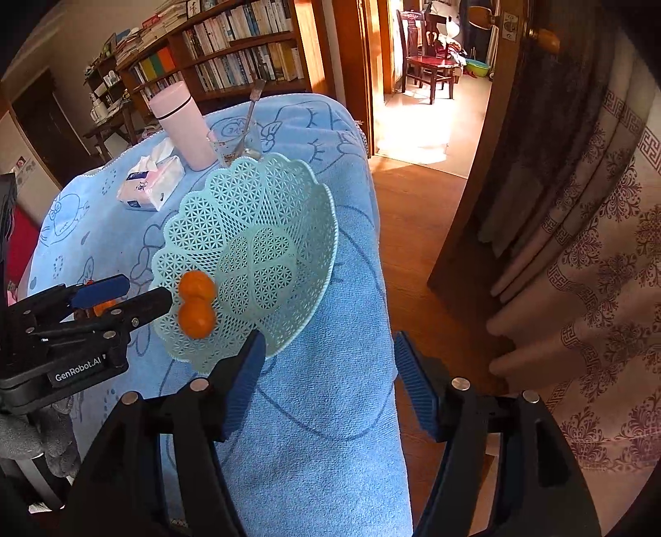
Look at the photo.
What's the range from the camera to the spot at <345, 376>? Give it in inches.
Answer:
About 7.0 inches from the camera.
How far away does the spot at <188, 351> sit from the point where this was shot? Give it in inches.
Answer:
Around 7.3 inches.
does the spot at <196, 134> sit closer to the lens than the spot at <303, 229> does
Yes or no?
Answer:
No.
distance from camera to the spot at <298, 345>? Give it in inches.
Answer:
Estimated at 8.2 inches.
